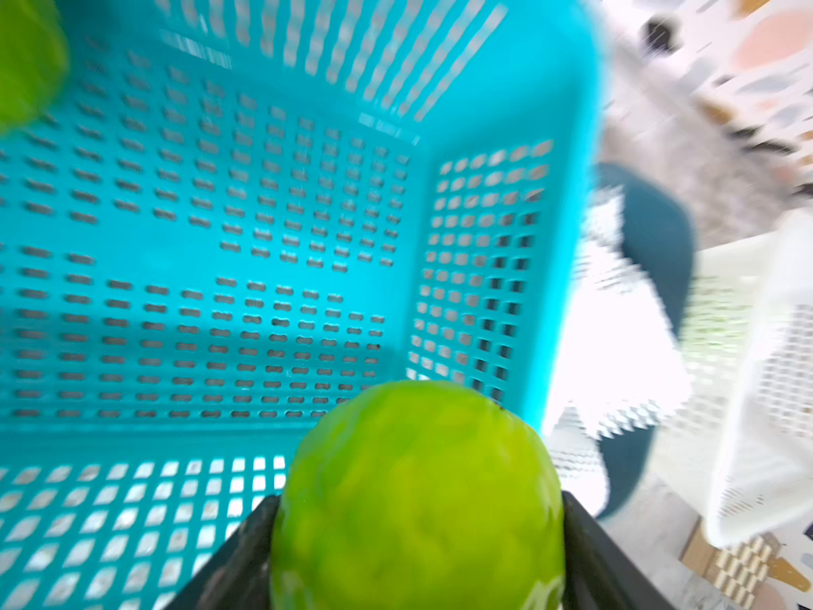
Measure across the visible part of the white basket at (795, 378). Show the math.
Real size ≈ 26.0 cm
Opposite edges: (738, 541), (812, 216)
Apparent size = √((812 − 738)² + (541 − 216)²) = 333 px
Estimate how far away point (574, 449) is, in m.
0.265
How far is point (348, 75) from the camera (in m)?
0.180
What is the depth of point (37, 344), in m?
0.160
